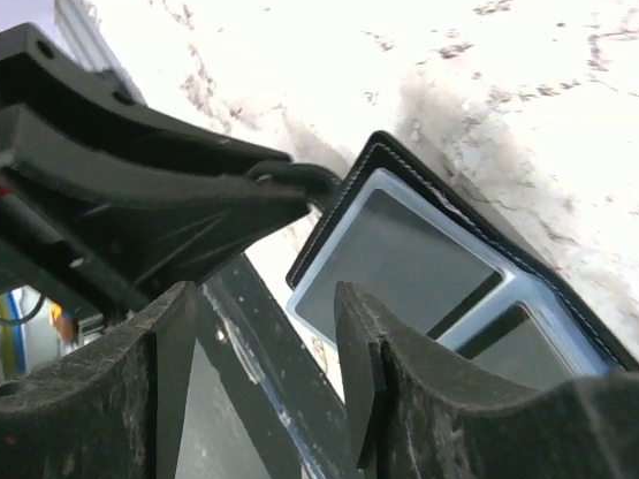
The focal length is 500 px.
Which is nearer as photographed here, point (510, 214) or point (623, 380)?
point (623, 380)

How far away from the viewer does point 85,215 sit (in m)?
0.162

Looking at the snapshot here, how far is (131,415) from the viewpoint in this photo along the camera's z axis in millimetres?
83

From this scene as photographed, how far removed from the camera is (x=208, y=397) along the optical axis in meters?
0.432

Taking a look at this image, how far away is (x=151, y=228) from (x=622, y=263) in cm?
15.5

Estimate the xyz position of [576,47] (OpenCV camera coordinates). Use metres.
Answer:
(0.076, -0.057, 0.150)

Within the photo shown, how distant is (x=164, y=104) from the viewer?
1.280ft

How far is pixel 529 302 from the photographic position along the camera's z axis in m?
0.167

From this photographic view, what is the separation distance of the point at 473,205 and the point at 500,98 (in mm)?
39

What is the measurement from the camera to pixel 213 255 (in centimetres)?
20.7

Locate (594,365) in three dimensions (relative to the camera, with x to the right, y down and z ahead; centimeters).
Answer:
(8.2, 3.8, 15.4)

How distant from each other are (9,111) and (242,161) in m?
0.096

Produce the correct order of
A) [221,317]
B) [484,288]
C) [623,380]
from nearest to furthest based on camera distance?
[623,380] < [484,288] < [221,317]

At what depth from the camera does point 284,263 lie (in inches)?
11.75

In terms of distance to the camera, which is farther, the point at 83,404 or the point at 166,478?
the point at 166,478

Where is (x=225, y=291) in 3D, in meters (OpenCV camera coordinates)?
(-0.070, 0.039, 0.366)

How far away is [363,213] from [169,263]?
0.080 metres

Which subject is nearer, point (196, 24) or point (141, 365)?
point (141, 365)

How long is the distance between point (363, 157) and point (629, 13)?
0.292 ft

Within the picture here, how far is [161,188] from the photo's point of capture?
16.9cm

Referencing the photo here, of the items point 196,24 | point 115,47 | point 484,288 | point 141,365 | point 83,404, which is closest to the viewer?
point 83,404

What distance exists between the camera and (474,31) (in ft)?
0.569
